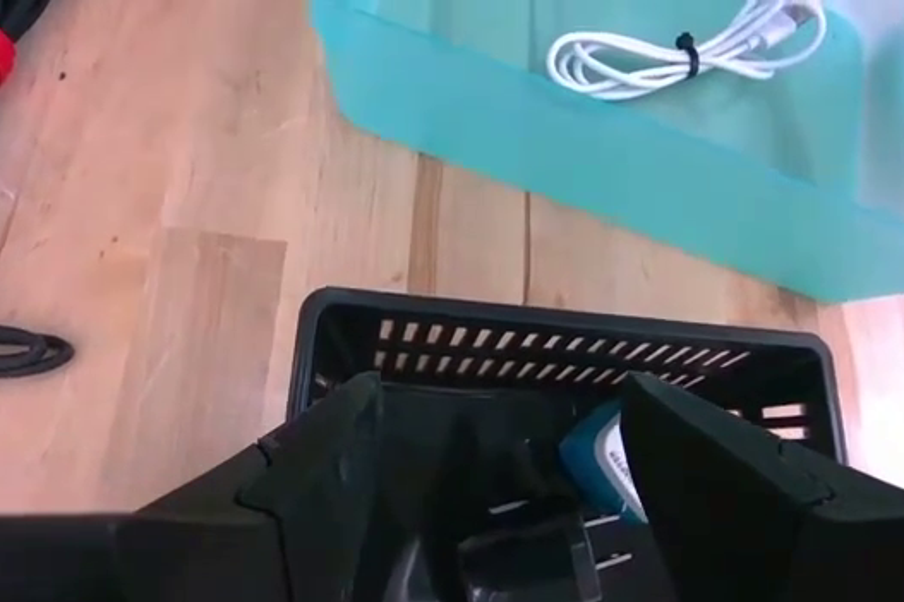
In its own frame, the gripper should go toward the black plug at (534, 566) by 1 centimeter right and 6 centimeters down.
The black basket at (566, 350) sits 6 centimeters from the gripper's fingertips.
For the fingertips to be even with the black plug at (534, 566), the arm must advance 2 centimeters.
